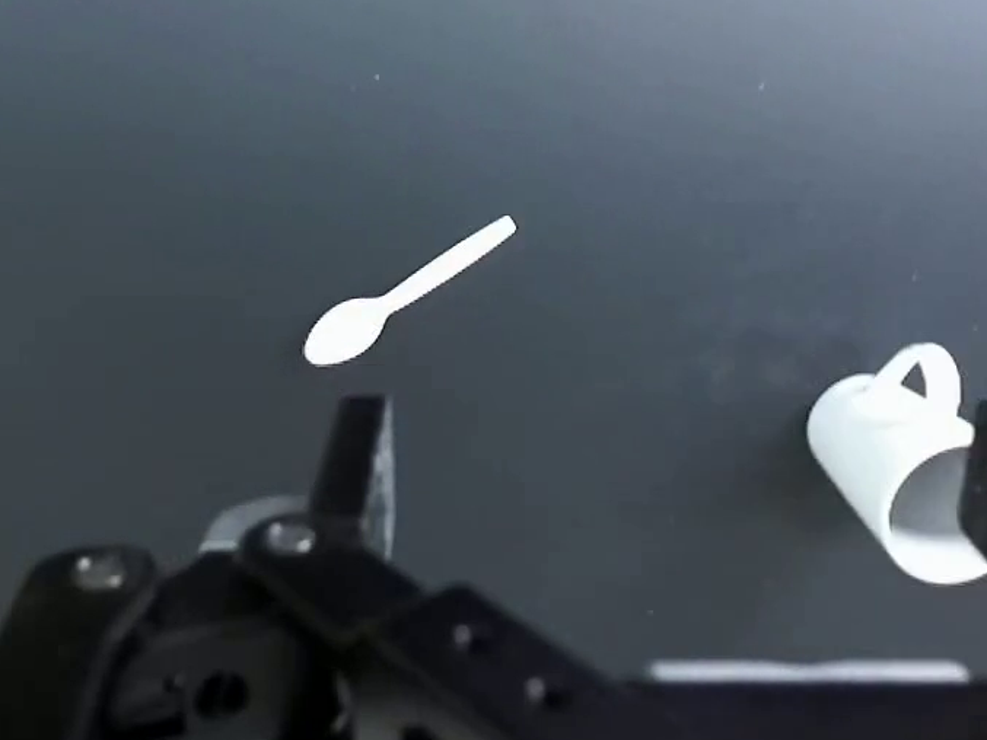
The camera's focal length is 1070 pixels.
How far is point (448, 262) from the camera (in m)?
0.642
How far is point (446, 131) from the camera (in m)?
0.622
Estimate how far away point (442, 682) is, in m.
0.086
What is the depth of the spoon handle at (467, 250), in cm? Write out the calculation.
Physical size ≈ 9.4 cm
Endpoints: (384, 307), (514, 220)
Size in pixels = √((514 − 384)² + (307 − 220)²) = 156 px
Distance = focal length × physical size ÷ size in pixels = 1070 × 9.4 ÷ 156 = 64.5 cm
